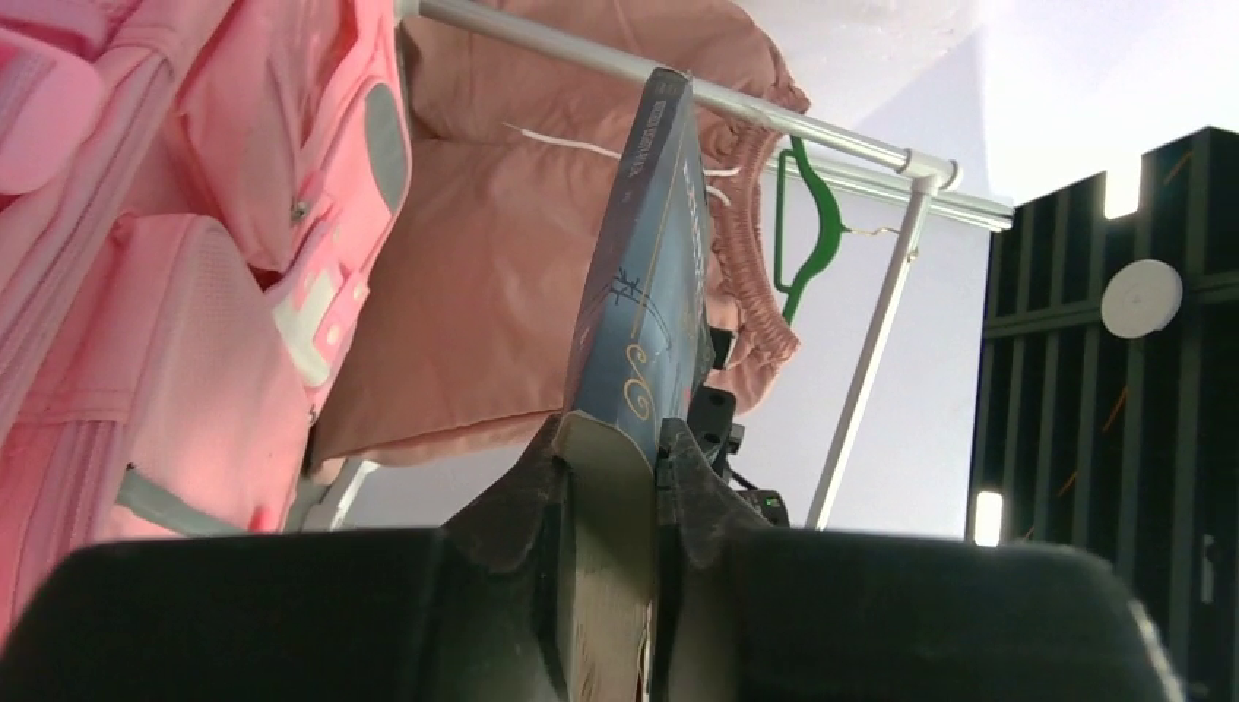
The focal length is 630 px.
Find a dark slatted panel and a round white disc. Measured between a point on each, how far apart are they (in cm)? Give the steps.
Dark slatted panel: pixel (1111, 366), depth ≈ 207.9 cm
Round white disc: pixel (1143, 297), depth ≈ 194.5 cm
Difference across the image ≈ 21.6 cm
Depth difference = 207.9 - 194.5 = 13.4 cm
Distance = sqrt(difference across the image^2 + depth difference^2) = sqrt(21.6^2 + 13.4^2) = 25.4 cm
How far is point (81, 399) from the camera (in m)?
0.15
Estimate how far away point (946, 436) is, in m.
1.01
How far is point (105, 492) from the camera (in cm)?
14.7
